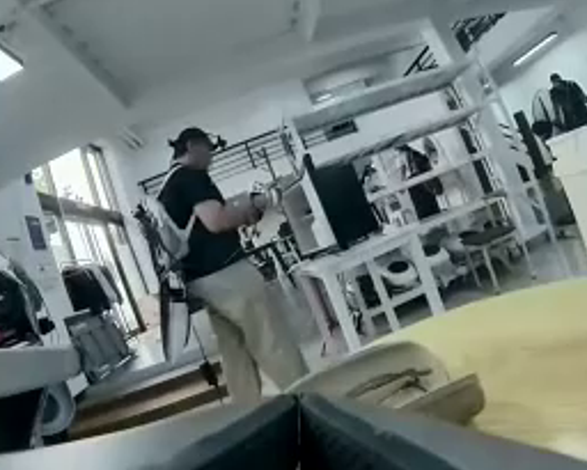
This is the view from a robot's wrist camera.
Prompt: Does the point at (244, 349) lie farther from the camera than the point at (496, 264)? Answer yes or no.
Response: No.

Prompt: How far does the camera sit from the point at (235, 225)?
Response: 1.7 meters.

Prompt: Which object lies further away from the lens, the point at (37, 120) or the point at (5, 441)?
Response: The point at (37, 120).

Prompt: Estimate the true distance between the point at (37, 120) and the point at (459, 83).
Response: 4.2 meters.

